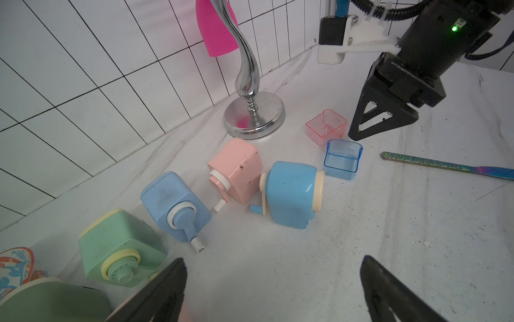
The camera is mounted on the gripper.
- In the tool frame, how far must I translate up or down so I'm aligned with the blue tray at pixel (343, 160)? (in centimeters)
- Shift 5.0 centimeters down.
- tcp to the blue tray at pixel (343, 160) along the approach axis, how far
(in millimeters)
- Still 215 millimeters.
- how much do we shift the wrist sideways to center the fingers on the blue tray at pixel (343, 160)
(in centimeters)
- 13.3 centimeters to the right or so.
